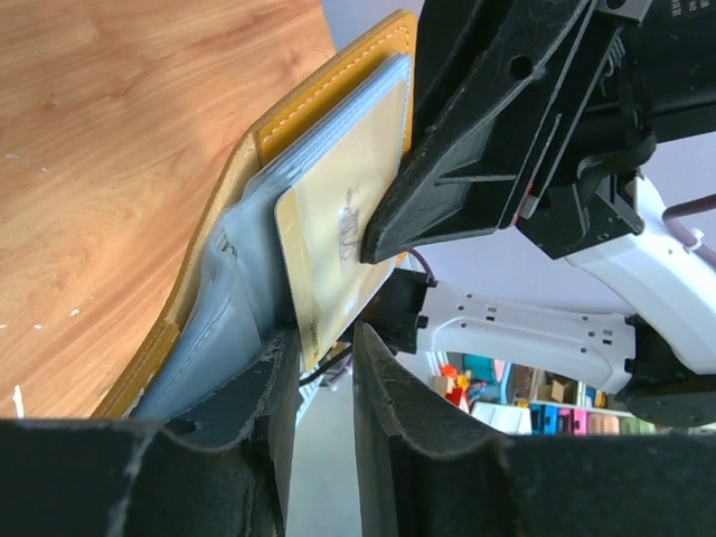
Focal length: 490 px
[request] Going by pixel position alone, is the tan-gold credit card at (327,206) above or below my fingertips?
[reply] The tan-gold credit card at (327,206) appears above the fingertips in the shot.
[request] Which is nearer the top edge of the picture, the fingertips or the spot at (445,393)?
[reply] The fingertips are closer to the top edge than the spot at (445,393).
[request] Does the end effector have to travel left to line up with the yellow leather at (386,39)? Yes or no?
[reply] no
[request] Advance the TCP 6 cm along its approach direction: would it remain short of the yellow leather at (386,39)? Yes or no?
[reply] no
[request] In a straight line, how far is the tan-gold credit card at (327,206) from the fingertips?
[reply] It's 4.6 cm.
